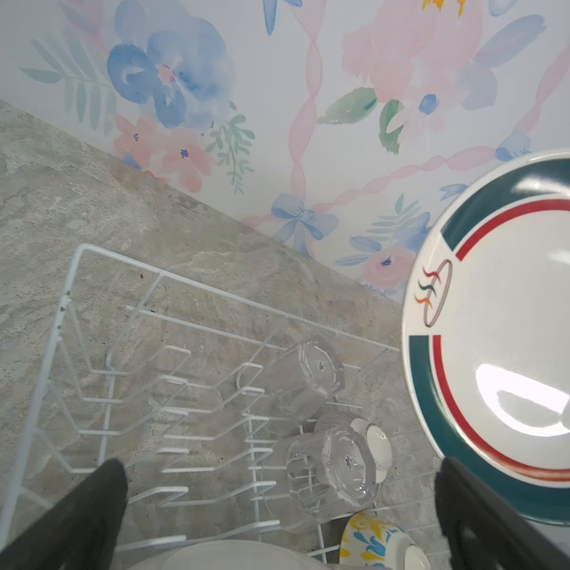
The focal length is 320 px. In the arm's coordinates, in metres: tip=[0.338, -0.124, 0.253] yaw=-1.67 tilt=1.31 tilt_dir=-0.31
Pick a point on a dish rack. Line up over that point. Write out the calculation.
Dish rack: at (160, 349)
Spot straight below the gripper: (72, 568)
Gap right in the image ~ 0.013 m
Gap up in the image ~ 0.178 m
Image right, in the arm's axes = (cos(yaw), sin(yaw)) = (cos(-1.67), sin(-1.67)) = (-0.099, -0.995)
Image up, in the arm's axes = (-sin(yaw), cos(yaw)) = (0.995, -0.099)
Move = gap right * image right + gap up * image up = 0.013 * (-0.099, -0.995) + 0.178 * (0.995, -0.099) = (0.176, -0.031) m
New position = tip + move = (0.338, -0.124) + (0.176, -0.031) = (0.514, -0.155) m
Distance to move = sqrt(0.176**2 + (-0.031)**2) = 0.179 m
Lined up before moving (within 0.02 m)? 0.179 >= 0.02, so no
